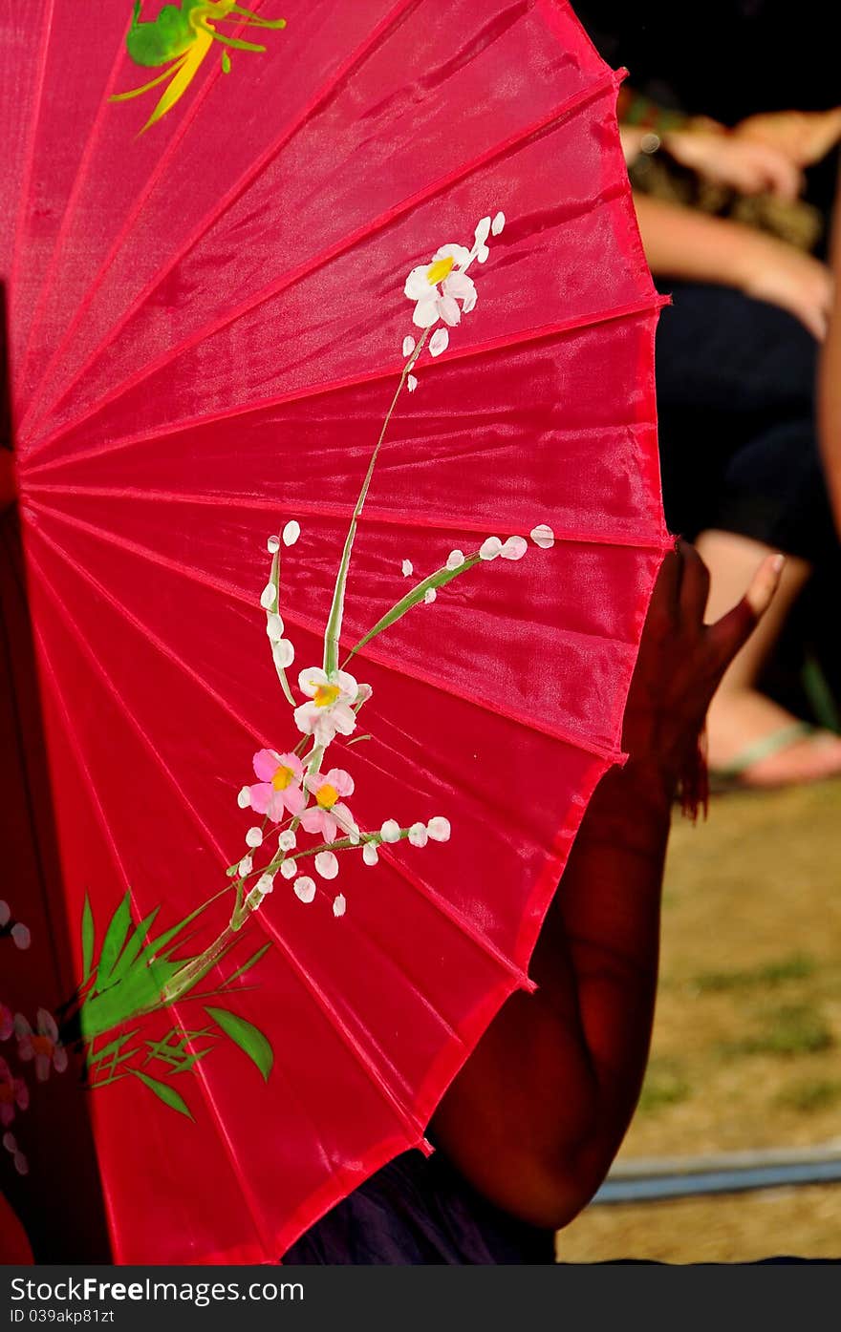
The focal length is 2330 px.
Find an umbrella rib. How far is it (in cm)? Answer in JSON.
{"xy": [341, 513], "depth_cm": 142.8}
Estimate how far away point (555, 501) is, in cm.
142.7
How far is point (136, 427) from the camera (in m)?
1.41
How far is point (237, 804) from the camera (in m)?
1.45
